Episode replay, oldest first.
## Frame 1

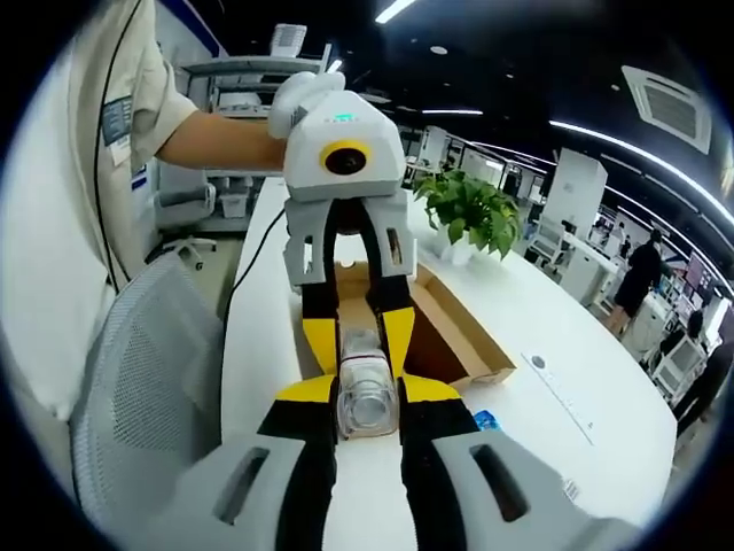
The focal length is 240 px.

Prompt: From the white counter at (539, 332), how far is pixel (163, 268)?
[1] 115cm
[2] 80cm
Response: [2] 80cm

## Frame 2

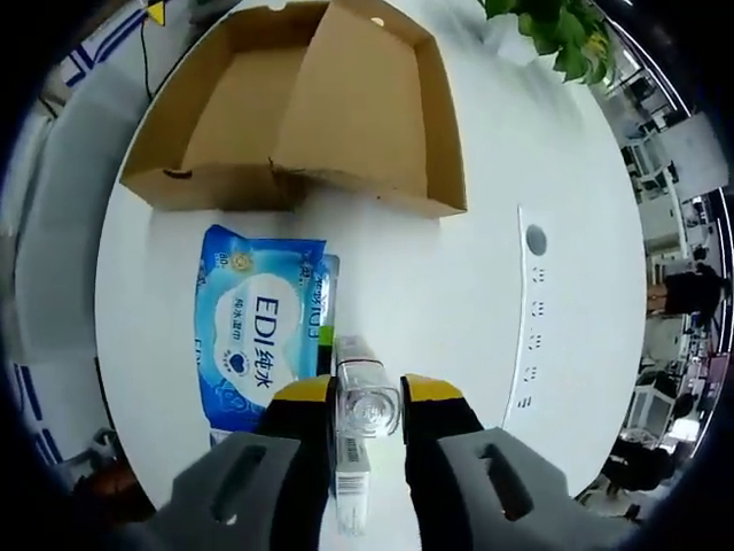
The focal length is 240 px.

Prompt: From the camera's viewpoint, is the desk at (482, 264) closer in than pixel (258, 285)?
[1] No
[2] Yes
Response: [1] No

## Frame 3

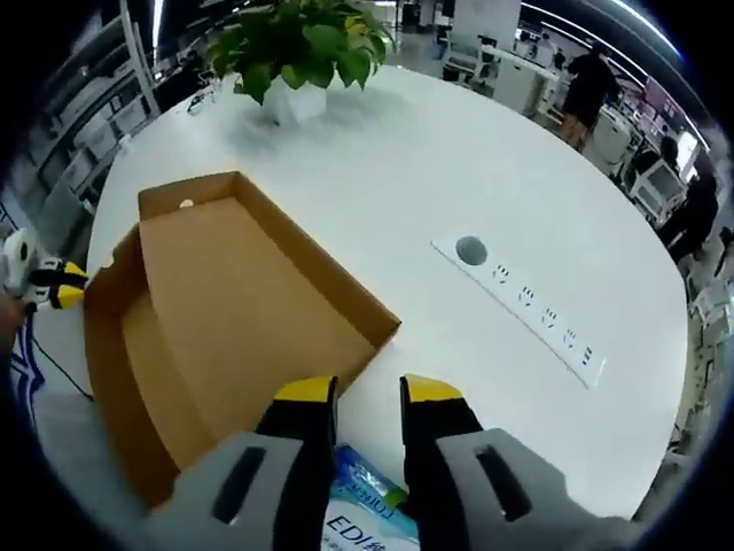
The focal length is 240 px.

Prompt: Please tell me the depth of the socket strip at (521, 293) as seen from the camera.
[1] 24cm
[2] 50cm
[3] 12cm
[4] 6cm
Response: [1] 24cm

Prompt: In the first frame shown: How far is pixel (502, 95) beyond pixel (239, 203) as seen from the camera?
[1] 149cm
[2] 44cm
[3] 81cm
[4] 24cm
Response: [3] 81cm

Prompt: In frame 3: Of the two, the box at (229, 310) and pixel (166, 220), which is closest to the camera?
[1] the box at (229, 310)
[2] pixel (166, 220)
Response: [1] the box at (229, 310)

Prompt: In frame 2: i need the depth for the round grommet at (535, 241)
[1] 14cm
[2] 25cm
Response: [2] 25cm

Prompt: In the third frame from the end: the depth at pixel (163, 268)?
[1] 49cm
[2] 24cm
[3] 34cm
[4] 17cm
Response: [2] 24cm

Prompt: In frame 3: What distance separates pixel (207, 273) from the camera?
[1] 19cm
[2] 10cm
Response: [1] 19cm

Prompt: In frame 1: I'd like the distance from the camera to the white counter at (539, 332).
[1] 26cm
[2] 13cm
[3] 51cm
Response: [3] 51cm

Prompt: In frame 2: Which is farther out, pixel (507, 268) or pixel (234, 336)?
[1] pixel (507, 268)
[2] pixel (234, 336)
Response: [1] pixel (507, 268)

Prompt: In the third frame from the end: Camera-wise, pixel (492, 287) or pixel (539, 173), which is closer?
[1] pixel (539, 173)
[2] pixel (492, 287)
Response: [2] pixel (492, 287)

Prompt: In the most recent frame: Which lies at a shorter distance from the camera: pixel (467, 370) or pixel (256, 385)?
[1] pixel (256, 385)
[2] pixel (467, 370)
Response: [1] pixel (256, 385)

